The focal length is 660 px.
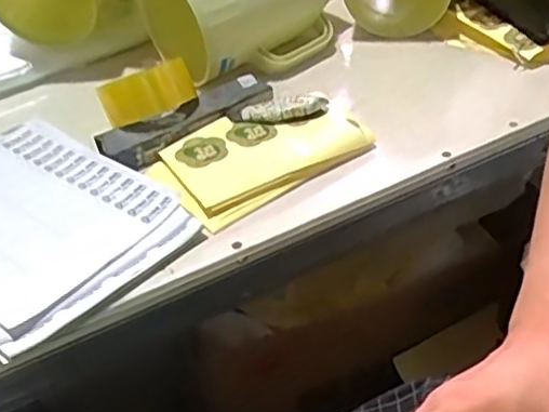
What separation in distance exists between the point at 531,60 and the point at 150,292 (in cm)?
52.2

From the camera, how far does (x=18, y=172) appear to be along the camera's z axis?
722 mm

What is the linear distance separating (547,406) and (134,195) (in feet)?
1.404

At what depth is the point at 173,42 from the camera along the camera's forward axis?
867 mm

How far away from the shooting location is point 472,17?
84.8 cm

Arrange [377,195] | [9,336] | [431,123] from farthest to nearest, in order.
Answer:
[431,123] → [377,195] → [9,336]

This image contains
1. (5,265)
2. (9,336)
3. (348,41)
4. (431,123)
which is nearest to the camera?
(9,336)

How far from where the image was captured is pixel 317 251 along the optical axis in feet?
2.152

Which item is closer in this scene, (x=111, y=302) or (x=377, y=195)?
(x=111, y=302)

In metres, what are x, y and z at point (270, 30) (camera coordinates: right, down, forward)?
(-0.004, -0.214, 0.828)

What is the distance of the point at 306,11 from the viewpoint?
85.9 centimetres

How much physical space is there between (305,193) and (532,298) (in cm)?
29.2

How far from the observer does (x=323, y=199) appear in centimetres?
65.0

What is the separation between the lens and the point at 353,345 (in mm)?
938

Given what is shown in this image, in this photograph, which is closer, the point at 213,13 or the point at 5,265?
the point at 5,265

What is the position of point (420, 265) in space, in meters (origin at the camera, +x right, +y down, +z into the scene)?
(0.223, 0.090, 0.999)

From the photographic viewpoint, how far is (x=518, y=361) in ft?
1.242

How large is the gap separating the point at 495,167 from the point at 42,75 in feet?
1.908

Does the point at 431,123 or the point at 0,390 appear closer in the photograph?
the point at 0,390

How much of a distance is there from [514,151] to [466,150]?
0.230ft

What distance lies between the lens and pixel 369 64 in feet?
2.758

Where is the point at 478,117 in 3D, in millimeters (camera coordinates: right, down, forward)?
(223, -97, 724)

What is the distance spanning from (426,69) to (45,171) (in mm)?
460
